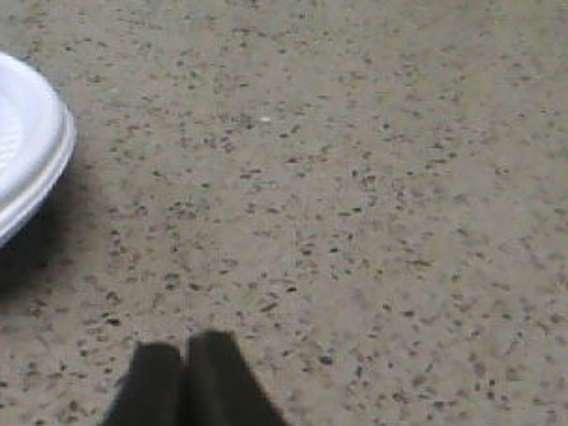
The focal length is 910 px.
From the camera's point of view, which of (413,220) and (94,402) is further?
(413,220)

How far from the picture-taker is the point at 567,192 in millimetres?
268

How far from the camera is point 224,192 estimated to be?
245mm

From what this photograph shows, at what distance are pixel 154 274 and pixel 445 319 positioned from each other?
0.067 metres

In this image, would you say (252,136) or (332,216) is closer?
(332,216)

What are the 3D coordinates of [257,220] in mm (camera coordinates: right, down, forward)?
(-7, 2, 237)

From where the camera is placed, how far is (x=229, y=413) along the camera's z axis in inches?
3.68

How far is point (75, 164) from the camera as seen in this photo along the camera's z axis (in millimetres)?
246

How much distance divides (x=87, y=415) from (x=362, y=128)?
0.137 meters

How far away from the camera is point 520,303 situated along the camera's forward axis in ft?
0.742

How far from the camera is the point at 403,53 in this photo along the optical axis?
33.0 centimetres

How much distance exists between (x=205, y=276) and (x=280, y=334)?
2.4 centimetres

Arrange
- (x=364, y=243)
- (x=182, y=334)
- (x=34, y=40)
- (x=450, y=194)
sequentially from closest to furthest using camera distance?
(x=182, y=334) < (x=364, y=243) < (x=450, y=194) < (x=34, y=40)

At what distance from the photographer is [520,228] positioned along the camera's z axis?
0.251 metres

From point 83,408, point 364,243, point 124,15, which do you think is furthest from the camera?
point 124,15

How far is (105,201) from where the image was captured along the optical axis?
23.5cm

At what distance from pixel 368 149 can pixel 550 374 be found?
90 millimetres

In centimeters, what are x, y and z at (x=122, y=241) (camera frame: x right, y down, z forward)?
(-3.9, 0.7, 22.3)

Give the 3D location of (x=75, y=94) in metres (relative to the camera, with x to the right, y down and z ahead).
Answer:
(-0.064, -0.036, 0.277)

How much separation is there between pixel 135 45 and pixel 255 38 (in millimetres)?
44

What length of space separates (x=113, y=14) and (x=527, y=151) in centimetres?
15.0

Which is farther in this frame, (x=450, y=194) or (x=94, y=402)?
(x=450, y=194)

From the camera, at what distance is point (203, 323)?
0.204 metres
